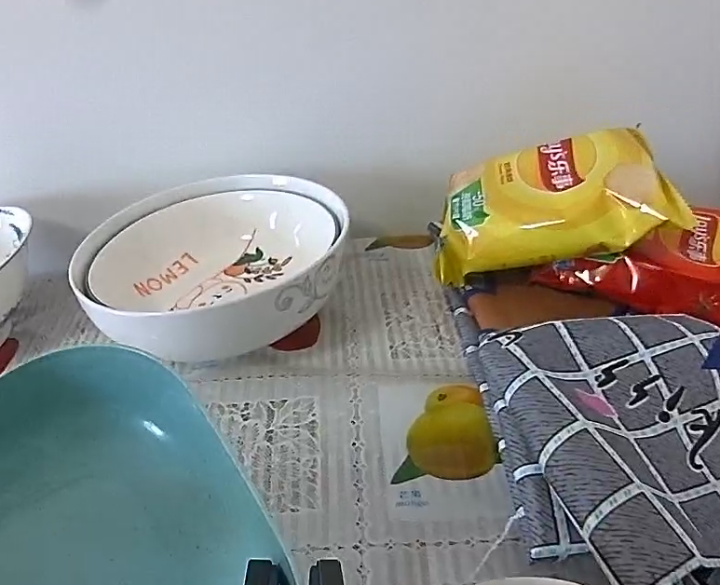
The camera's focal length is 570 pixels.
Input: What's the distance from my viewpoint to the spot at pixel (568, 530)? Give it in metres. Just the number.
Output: 0.239
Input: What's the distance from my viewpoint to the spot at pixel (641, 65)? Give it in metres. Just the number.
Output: 0.461
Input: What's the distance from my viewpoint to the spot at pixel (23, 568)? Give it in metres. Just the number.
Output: 0.131
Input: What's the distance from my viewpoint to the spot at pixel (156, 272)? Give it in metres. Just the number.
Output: 0.439
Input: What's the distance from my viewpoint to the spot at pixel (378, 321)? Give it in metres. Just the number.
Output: 0.409
